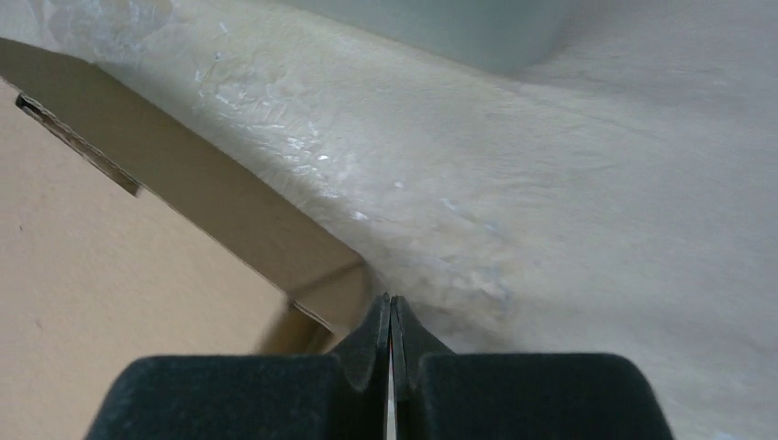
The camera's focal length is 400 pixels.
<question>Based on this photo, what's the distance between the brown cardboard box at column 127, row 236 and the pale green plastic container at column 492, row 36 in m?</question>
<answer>~0.163 metres</answer>
